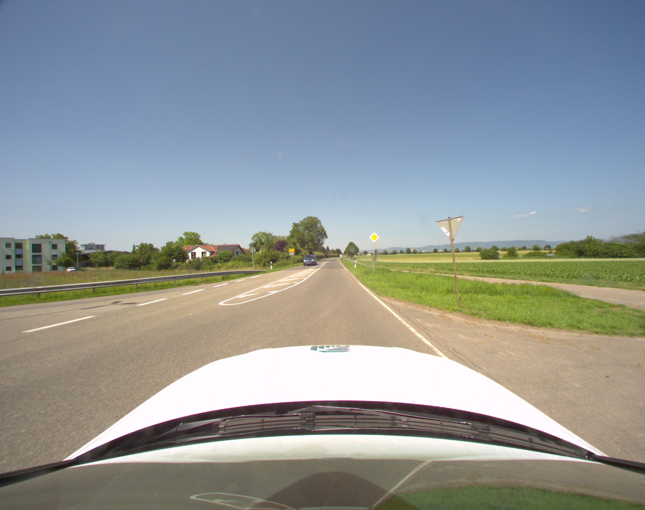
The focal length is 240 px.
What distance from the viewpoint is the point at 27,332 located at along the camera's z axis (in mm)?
5709

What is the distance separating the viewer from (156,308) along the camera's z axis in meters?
8.13

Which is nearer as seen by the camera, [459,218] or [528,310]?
[528,310]

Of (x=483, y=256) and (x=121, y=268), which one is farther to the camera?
(x=483, y=256)

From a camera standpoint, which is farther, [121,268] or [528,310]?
[121,268]

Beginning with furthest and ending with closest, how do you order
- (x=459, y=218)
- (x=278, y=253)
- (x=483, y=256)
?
(x=483, y=256)
(x=278, y=253)
(x=459, y=218)

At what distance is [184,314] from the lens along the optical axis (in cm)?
685

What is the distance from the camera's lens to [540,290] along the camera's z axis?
10.4m

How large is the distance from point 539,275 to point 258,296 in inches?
754

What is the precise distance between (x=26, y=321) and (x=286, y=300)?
24.9 feet

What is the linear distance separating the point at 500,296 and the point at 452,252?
429 cm

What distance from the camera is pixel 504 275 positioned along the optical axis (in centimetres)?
1831

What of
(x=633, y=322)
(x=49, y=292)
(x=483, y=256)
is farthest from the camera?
(x=483, y=256)

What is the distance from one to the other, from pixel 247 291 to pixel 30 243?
8779cm

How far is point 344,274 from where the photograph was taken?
1987 cm

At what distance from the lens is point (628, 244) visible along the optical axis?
56357 mm

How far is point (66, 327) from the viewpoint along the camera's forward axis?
6.09 meters

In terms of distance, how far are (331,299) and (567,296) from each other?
9686mm

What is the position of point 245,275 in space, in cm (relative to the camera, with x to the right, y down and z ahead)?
(-729, 194, 2157)

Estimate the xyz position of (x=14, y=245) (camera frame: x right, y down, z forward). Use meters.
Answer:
(-77.16, -2.00, 59.58)

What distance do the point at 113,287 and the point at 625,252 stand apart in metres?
91.4

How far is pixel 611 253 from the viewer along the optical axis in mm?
57021

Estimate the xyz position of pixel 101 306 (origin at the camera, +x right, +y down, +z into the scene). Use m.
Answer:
(-8.67, 1.99, 9.28)
